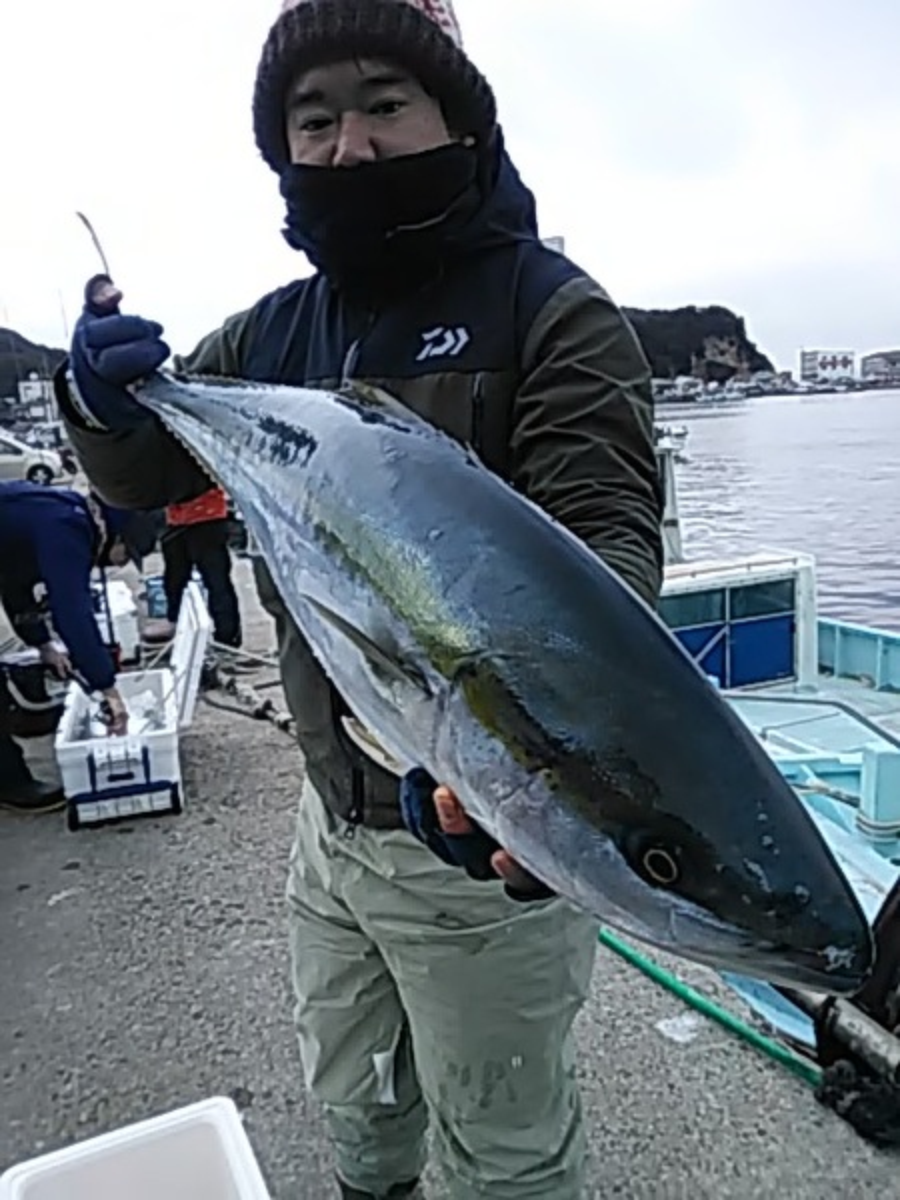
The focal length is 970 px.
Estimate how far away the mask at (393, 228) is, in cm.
93.0
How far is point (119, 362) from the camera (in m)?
0.815
